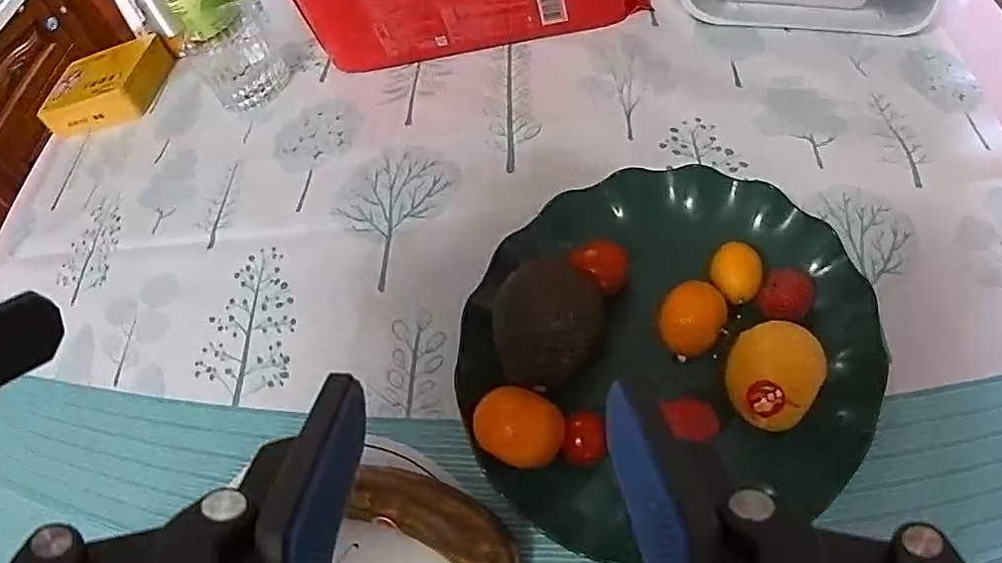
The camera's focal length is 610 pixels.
**Which way do you tap the orange at (518, 426), left or right in this view, to close the gap between it and the stickered yellow fruit at (778, 359)?**
right

**If pixels are streamed from the bottom row upward, does the avocado arrive before the orange at (518, 426)?**
no

**From the camera's view, which of the two is not the rightmost: the stickered yellow fruit at (778, 359) or the browned banana?**
the browned banana

